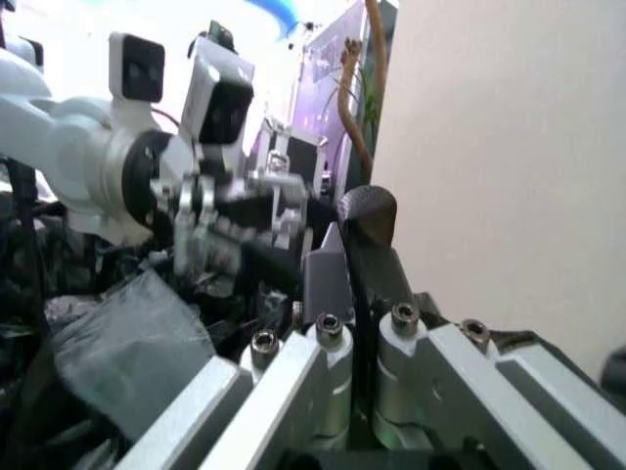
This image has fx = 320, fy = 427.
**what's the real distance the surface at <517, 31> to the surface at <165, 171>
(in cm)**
48.7

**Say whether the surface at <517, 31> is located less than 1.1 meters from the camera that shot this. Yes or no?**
Yes.

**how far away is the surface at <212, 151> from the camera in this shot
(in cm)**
24.4

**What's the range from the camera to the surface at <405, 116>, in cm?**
62.9

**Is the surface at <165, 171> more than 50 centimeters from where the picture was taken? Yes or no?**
No.

